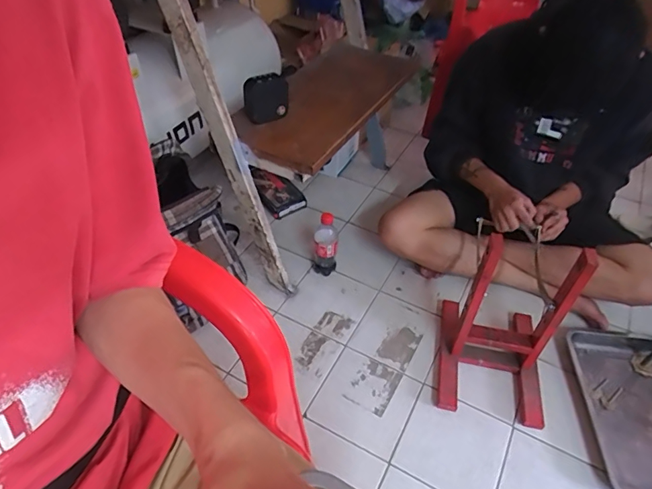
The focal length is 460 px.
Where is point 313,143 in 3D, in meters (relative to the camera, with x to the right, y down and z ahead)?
(-0.030, -0.239, 1.091)

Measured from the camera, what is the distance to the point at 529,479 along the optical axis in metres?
0.964

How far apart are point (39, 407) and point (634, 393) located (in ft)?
4.464

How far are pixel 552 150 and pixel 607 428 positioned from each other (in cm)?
76.4

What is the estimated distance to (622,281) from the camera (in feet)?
3.902

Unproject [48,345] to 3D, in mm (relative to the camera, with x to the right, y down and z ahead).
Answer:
(-179, 65, 297)

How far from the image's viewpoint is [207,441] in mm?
217

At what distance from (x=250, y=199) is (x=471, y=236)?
64.5 centimetres

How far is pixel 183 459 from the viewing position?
426mm

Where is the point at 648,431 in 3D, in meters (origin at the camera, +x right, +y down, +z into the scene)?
(0.763, 0.443, 1.090)

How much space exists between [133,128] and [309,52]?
2037 millimetres

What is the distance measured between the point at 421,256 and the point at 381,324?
0.720 ft

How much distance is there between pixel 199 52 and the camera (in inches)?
36.81

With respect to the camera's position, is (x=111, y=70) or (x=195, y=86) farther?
(x=195, y=86)

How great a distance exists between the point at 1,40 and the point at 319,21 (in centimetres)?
262.2

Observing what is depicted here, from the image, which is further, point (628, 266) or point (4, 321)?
point (628, 266)

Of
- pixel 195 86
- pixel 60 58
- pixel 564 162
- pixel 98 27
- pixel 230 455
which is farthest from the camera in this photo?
pixel 564 162

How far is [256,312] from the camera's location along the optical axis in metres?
0.509

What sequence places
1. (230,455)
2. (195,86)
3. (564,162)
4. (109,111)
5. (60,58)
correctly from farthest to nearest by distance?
(564,162) > (195,86) > (109,111) > (60,58) > (230,455)

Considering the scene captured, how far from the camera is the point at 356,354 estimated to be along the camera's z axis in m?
1.164

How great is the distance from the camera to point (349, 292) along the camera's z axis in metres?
1.326

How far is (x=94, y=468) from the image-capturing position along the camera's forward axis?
1.266 ft
